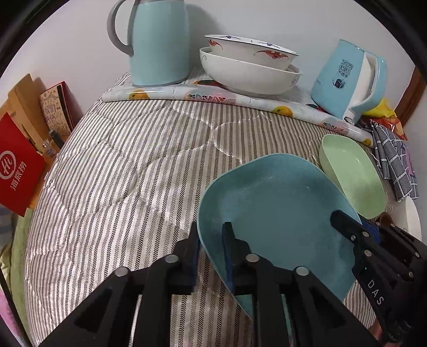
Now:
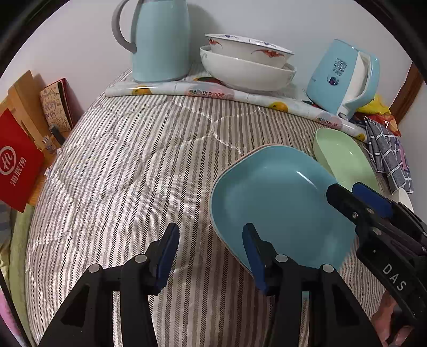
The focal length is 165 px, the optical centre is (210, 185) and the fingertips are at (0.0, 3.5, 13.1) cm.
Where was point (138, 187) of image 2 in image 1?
[132, 201]
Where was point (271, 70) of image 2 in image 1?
[274, 72]
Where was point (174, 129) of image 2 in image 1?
[171, 136]
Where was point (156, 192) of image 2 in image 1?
[151, 207]
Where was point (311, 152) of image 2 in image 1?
[317, 160]
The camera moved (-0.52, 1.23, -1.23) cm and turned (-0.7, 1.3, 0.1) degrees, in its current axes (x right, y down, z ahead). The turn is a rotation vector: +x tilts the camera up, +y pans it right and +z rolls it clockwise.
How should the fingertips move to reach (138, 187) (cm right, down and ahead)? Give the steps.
In image 1: (132, 201)
Lens distortion: too large to triangulate
Estimated depth ≈ 16.6 cm
Right of the camera ≈ -7.9 cm
Down from the camera ≈ 0.2 cm
Offset = (right, down, depth) − fingertips = (-7.9, 0.2, 16.6) − (0.0, 3.5, 13.1) = (-7.9, -3.3, 3.5) cm
Between the fingers? no
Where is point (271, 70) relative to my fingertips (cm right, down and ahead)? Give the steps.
In image 1: (274, 72)
Lens distortion: too large to triangulate
Estimated depth ≈ 19.4 cm
Right of the camera ≈ 9.3 cm
Down from the camera ≈ -17.8 cm
Offset = (right, down, depth) − fingertips = (9.3, -17.8, 19.4) − (0.0, 3.5, 13.1) = (9.3, -21.3, 6.3) cm
Between the fingers? no
